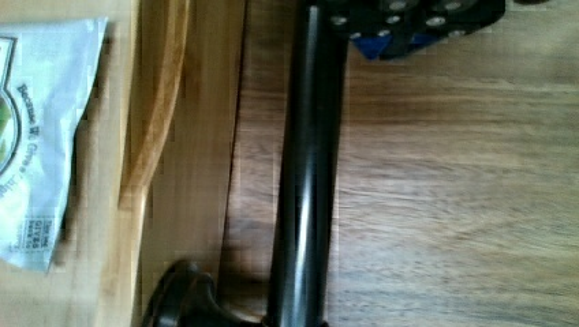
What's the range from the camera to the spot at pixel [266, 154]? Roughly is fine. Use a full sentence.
In this image, the depth of the spot at pixel [266, 154] is roughly 231 millimetres.
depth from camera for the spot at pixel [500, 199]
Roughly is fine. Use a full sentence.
The spot at pixel [500, 199] sits 209 millimetres from the camera.
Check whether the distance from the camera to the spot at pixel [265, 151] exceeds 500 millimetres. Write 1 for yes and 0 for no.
0
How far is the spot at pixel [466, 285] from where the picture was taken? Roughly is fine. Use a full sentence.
The distance from the camera to the spot at pixel [466, 285] is 209 millimetres.
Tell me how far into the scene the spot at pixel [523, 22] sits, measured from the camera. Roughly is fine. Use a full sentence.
From the viewpoint of this photo, the spot at pixel [523, 22] is 215 millimetres away.
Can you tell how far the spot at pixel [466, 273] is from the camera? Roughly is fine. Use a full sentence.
The spot at pixel [466, 273] appears at a camera distance of 209 millimetres.
